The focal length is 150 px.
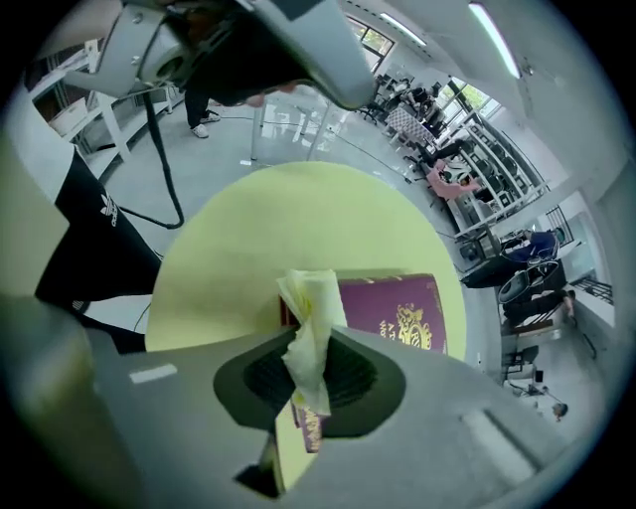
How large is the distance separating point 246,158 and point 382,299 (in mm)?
1499

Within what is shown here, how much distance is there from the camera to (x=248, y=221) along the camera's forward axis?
0.574 ft

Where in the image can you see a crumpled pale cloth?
[310,323]

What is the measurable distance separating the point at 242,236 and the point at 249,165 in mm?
1298

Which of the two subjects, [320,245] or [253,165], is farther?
[253,165]

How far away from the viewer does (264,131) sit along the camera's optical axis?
1392 millimetres

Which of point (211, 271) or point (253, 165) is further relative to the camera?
point (253, 165)

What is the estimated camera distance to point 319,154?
4.995 ft

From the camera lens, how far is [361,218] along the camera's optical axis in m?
0.246

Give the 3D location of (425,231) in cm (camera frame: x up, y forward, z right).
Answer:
(4.7, 31.2, 26.8)

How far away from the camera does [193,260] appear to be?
5.41 inches

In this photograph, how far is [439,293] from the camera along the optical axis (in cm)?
25.6

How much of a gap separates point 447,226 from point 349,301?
309.7cm

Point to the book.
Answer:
[399, 311]

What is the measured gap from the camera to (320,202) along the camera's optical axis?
226 millimetres

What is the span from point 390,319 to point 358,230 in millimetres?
141

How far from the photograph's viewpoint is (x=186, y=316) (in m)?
0.118

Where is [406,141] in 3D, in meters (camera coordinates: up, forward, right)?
(2.769, 2.944, 2.335)
